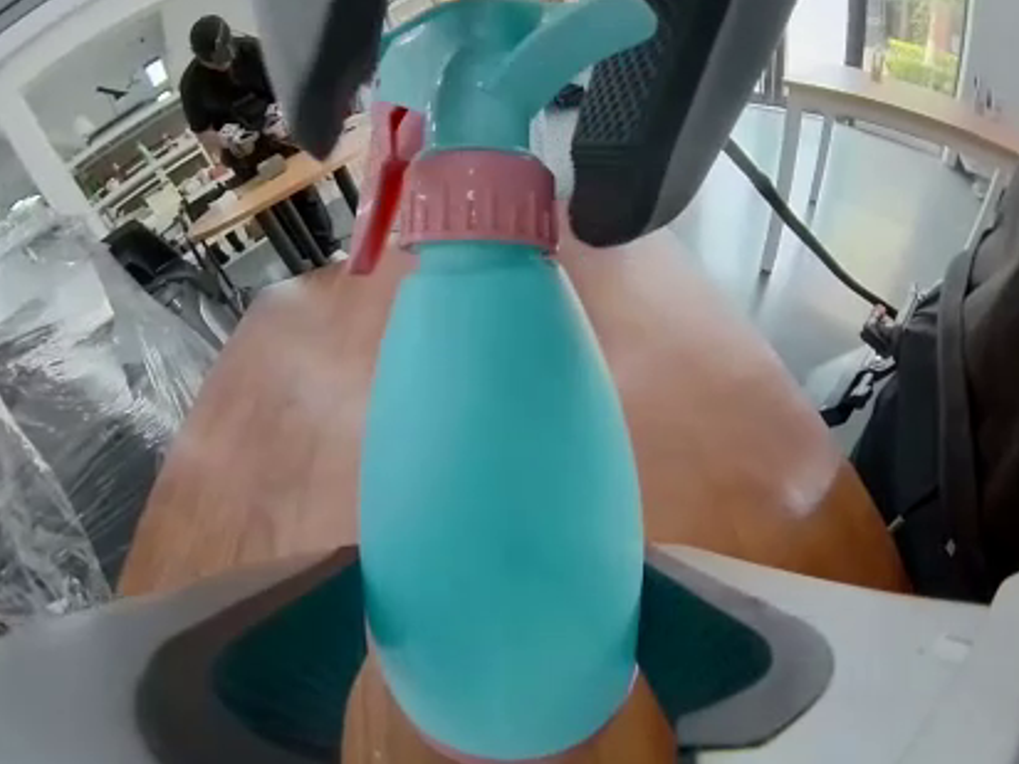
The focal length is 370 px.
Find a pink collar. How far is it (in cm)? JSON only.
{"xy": [488, 203], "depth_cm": 5.8}
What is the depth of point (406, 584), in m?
0.06
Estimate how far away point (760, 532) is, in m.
0.17
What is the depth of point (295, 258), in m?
1.48
